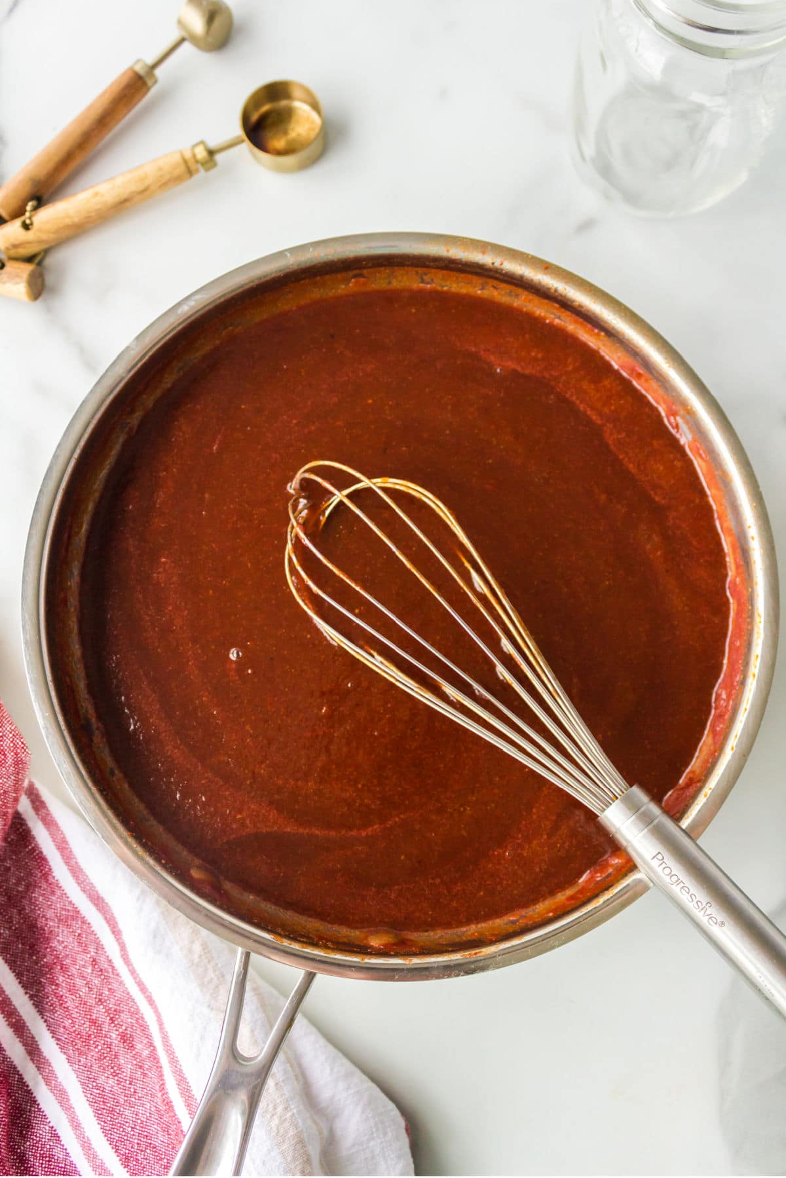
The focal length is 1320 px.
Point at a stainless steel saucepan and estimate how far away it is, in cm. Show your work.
Position in the image: (504, 947)
Edge pixels: (178, 1166), (588, 290)
Apparent span = √((588 − 178)² + (1166 − 290)²) = 967 px
Real span ≈ 34.8 cm
Distance from the camera = focal length × real span / apparent span = 1320 × 34.8 / 967 = 47.5 cm
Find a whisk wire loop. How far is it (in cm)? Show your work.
Position in the image: (490, 606)
Edge pixels: (293, 482), (613, 800)
Apparent span = √((613 − 293)² + (800 − 482)²) = 451 px
Real span ≈ 16.1 cm
Distance from the camera = focal length × real span / apparent span = 1320 × 16.1 / 451 = 47.1 cm
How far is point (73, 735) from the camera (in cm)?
48.1
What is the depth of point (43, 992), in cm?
51.6
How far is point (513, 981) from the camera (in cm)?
51.7
